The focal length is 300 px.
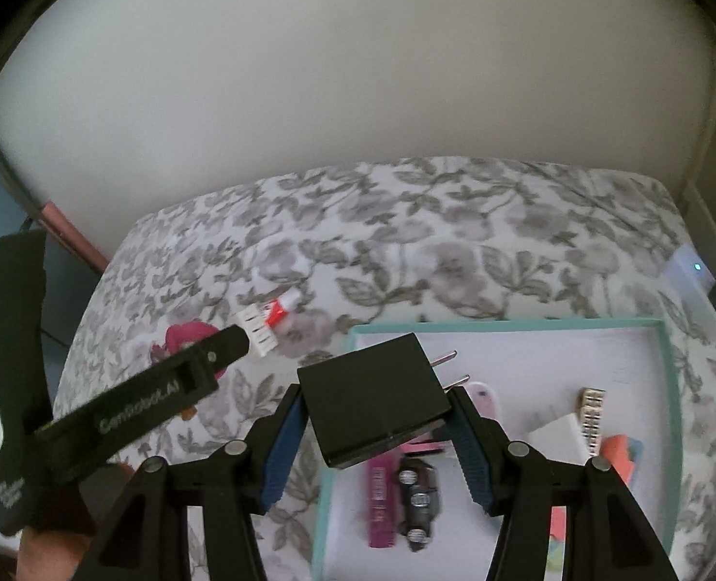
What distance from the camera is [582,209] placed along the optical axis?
10.75 inches

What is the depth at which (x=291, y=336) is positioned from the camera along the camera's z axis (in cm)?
30.5

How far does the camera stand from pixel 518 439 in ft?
0.599

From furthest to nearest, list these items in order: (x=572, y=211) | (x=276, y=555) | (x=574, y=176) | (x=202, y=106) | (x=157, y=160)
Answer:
(x=157, y=160) > (x=202, y=106) > (x=574, y=176) > (x=572, y=211) > (x=276, y=555)

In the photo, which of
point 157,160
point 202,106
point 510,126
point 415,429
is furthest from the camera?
point 157,160

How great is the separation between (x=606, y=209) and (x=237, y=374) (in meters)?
0.480

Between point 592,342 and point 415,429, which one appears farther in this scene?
point 592,342

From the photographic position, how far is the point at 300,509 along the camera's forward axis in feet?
0.672

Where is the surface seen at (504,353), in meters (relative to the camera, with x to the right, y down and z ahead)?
(0.122, 0.051, 0.223)

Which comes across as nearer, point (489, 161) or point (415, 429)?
point (415, 429)

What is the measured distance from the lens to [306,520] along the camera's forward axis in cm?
19.7

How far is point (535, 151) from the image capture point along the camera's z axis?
1.180 feet

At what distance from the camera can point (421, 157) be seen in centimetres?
40.6

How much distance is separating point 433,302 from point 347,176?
0.257 meters

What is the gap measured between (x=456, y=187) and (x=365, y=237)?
5.32 inches

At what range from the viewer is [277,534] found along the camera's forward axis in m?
0.194

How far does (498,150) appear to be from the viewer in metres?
0.384

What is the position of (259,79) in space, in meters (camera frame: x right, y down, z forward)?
(-0.166, -0.351, 0.383)

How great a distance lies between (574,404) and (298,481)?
9.64 inches

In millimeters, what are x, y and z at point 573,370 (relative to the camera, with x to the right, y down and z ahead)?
(178, 64, 193)

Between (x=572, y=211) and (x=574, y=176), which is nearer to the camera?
(x=572, y=211)

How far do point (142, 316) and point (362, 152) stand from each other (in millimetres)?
480

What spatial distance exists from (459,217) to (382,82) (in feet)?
0.784
